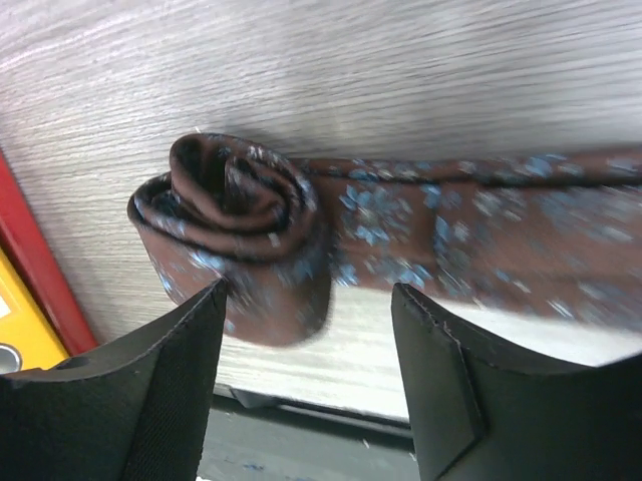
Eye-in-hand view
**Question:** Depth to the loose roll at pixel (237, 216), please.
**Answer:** 148 millimetres

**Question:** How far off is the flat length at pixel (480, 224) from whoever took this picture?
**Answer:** 135 millimetres

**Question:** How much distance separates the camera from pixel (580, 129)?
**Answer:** 127 millimetres

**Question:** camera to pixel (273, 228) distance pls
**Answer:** 147 millimetres

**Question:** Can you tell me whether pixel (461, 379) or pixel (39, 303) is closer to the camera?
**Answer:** pixel (461, 379)

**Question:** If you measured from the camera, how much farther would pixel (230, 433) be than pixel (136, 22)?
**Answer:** 138 millimetres

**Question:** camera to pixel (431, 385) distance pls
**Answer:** 102 millimetres

